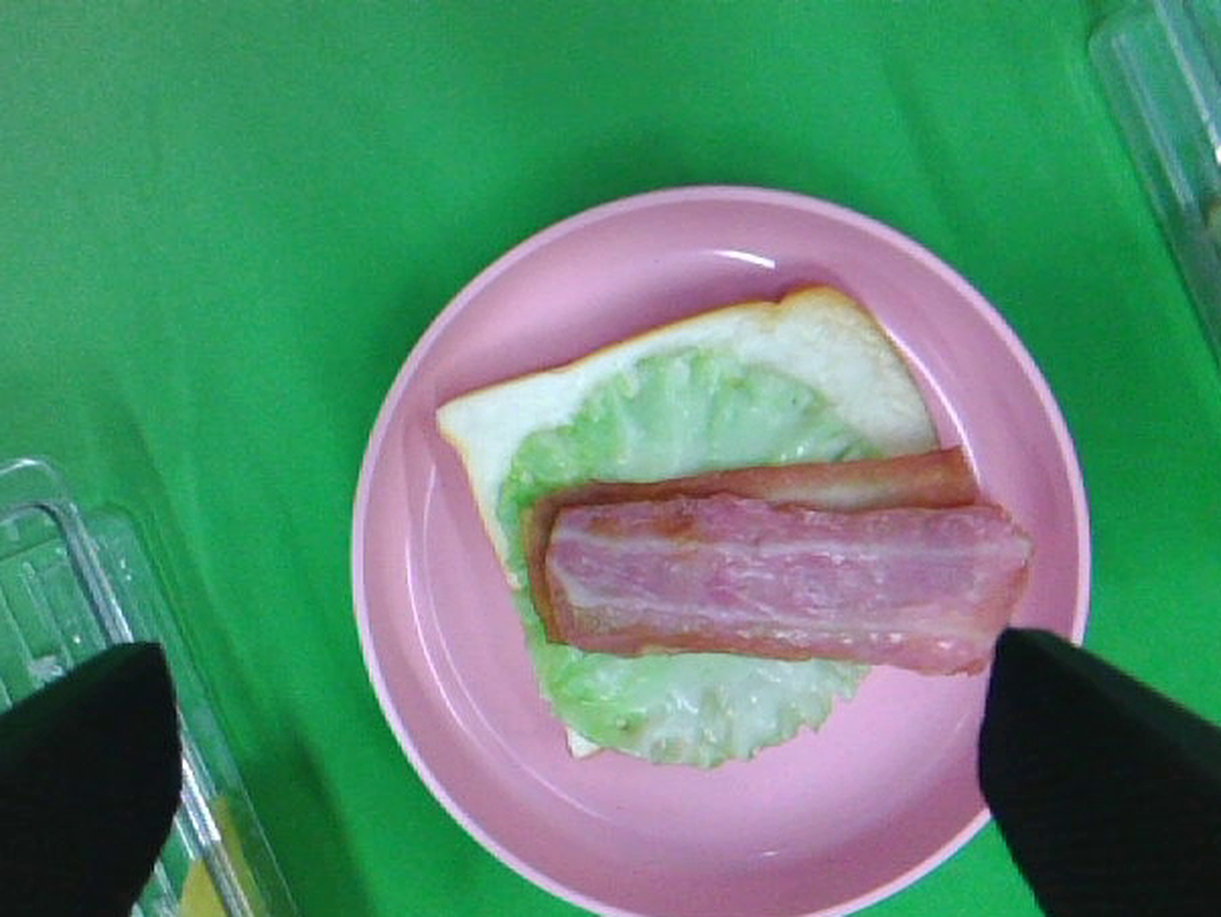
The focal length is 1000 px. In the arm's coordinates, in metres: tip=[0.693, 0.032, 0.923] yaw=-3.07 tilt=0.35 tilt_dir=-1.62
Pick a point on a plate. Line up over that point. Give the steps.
Plate: pixel (783, 840)
Going straight down, the gripper lands at: (543, 544)
Error right in the image ≈ 0.075 m
Error up in the image ≈ -0.092 m
Image right, in the arm's axes = (cos(yaw), sin(yaw)) = (cos(-3.07), sin(-3.07)) = (-0.997, -0.072)
Image up, in the arm's axes = (-sin(yaw), cos(yaw)) = (0.072, -0.997)
Move = error right * image right + error up * image up = 0.075 * (-0.997, -0.072) + (-0.092) * (0.072, -0.997) = (-0.081, 0.086) m
Goal = tip + move = (0.693, 0.032) + (-0.081, 0.086) = (0.612, 0.118) m
Distance to move = sqrt((-0.081)^2 + 0.086^2) = 0.118 m
Lined up before the move (within 0.02 m)? 0.118 >= 0.02, so no
